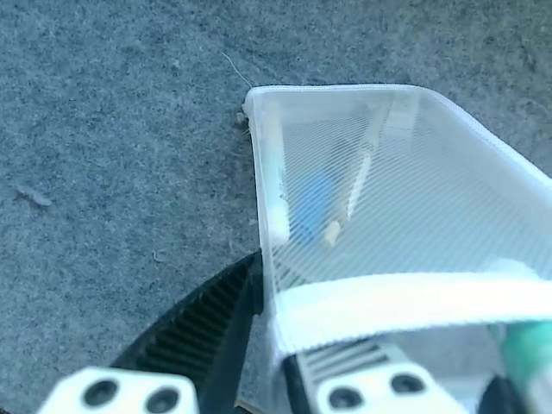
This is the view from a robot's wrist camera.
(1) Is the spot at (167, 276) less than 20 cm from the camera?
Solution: No
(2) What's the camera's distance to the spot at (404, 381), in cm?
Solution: Around 7.3 cm.
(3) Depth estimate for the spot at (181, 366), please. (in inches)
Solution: About 3.3 in from the camera.
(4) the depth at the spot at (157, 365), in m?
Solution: The spot at (157, 365) sits about 0.082 m away.
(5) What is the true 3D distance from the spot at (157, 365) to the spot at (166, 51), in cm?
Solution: ~23.0 cm
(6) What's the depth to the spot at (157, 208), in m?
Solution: 0.270 m.
